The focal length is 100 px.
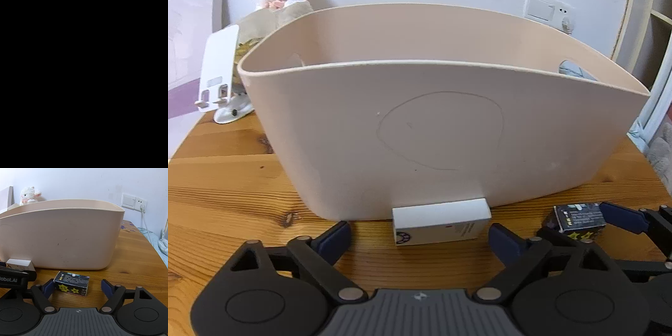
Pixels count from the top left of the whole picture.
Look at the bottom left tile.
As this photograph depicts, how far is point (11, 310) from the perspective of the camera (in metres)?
0.041

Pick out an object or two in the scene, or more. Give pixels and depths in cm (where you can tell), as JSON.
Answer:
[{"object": "cable", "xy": [143, 215]}, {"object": "bin", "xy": [56, 237], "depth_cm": 13.1}]

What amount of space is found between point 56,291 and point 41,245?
7.7 cm

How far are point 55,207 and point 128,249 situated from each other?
0.261 metres

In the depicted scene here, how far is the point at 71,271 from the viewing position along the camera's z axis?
18.5 centimetres

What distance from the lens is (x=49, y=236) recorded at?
0.422 feet

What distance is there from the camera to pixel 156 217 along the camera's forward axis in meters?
0.507

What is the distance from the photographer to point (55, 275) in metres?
0.174

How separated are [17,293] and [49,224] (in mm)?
91

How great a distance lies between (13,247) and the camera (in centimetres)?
14.0

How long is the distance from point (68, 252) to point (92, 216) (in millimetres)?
67

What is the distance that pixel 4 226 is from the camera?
11.3 centimetres

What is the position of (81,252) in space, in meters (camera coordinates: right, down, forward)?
(-0.004, 0.001, 0.151)

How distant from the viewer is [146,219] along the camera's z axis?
1.749 feet

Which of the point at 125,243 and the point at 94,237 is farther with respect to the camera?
the point at 125,243

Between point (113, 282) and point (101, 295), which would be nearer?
point (101, 295)

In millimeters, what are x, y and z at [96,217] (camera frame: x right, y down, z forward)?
(15, -43, 115)

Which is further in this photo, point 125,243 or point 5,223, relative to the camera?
point 125,243
